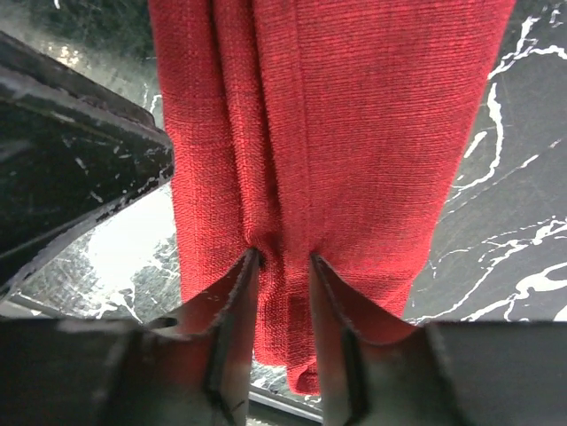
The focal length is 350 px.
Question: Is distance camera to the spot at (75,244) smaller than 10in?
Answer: Yes

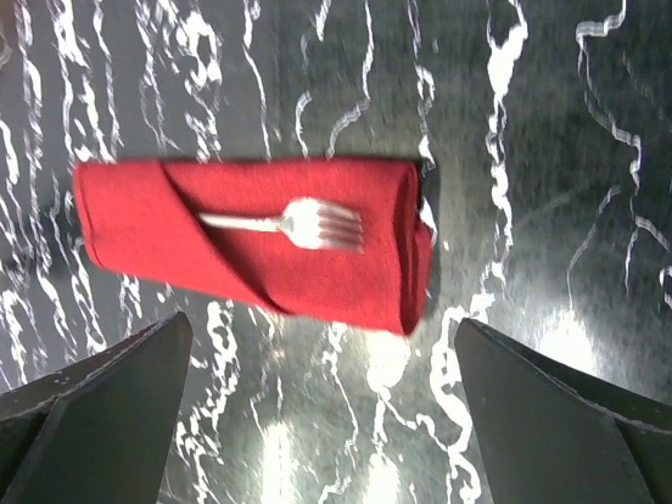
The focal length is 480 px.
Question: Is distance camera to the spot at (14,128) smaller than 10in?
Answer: No

